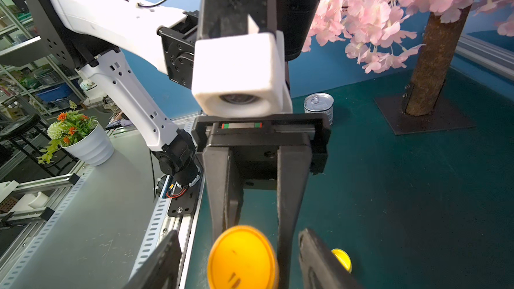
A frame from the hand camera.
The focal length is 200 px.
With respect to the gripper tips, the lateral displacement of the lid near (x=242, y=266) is 0.002 m right.
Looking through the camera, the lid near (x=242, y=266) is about 0.086 m away.
